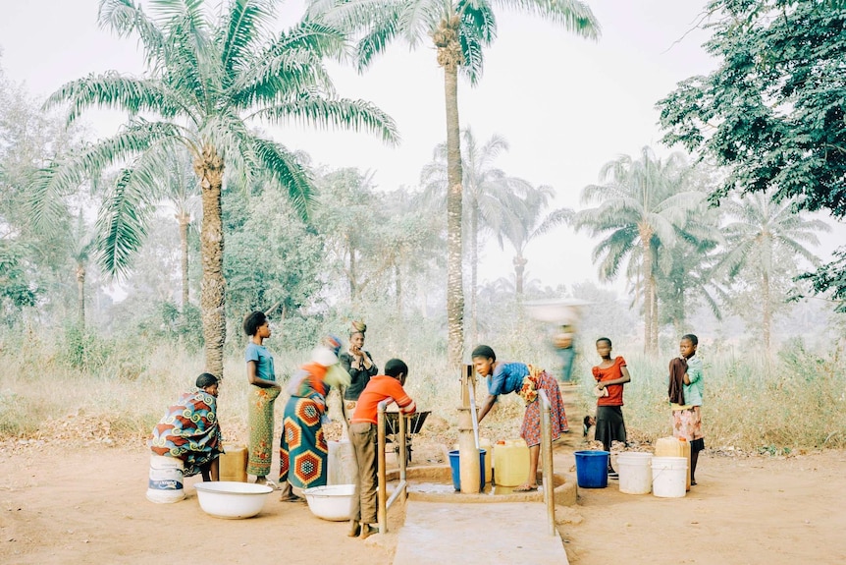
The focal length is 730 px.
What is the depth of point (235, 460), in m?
7.086
